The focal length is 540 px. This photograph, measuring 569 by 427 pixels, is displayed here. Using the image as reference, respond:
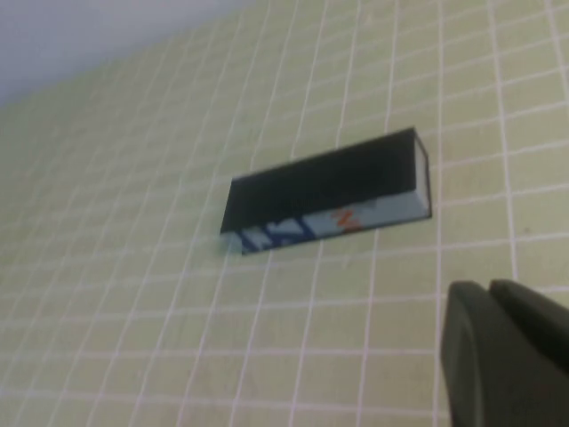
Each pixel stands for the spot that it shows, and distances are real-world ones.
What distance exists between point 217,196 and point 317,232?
0.497 ft

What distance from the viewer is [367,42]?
0.575 metres

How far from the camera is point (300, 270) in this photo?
434 mm

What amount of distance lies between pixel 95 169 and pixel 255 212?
36.1 centimetres

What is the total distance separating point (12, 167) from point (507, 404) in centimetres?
92.2

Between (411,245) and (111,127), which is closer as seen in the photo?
(411,245)

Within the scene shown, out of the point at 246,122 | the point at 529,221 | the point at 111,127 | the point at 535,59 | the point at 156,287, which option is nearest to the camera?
the point at 529,221

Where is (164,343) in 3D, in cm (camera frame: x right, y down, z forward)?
(-10.1, 10.2, 46.3)

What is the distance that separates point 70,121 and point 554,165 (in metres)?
0.718

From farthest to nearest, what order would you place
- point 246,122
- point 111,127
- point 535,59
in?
point 111,127
point 246,122
point 535,59

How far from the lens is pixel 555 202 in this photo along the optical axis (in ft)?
1.179

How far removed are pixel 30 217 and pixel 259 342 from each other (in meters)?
0.465

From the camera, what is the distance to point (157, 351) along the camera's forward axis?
462 millimetres

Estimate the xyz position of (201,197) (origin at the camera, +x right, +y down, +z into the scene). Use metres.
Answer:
(-0.085, -0.029, 0.562)

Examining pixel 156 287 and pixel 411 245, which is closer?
pixel 411 245

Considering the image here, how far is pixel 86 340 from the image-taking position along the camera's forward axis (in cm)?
51.9

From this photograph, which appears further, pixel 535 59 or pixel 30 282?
pixel 30 282

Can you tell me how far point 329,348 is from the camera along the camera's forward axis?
38.2cm

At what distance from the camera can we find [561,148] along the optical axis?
38.0 centimetres

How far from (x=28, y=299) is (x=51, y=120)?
392 millimetres

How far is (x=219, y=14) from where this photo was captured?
0.797m

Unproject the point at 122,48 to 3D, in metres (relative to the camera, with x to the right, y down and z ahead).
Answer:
(-0.260, -0.286, 0.880)

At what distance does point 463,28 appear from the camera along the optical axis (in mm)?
511
